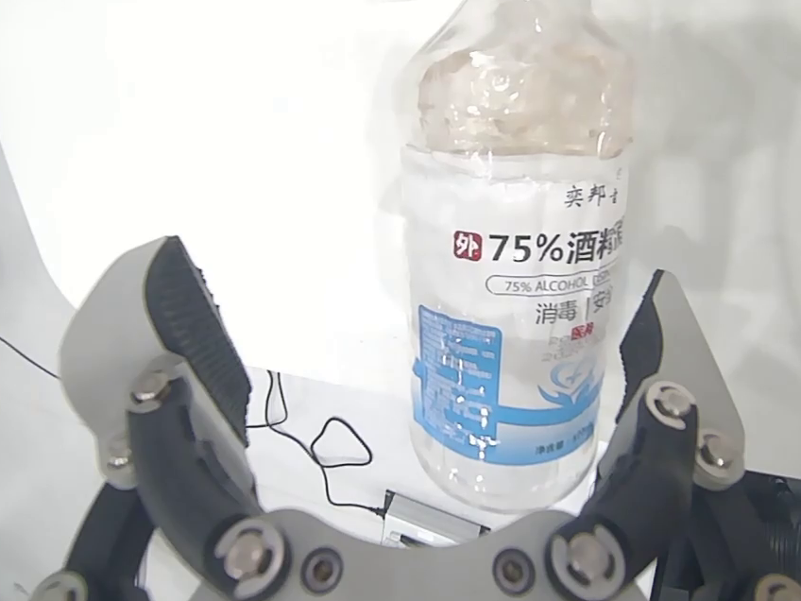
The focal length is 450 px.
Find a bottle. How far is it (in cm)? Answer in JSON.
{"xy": [520, 118], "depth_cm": 10.0}
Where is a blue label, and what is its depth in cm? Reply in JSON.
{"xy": [458, 368], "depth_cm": 12.0}
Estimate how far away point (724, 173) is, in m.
0.141
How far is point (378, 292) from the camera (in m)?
0.203
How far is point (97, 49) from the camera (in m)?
0.199
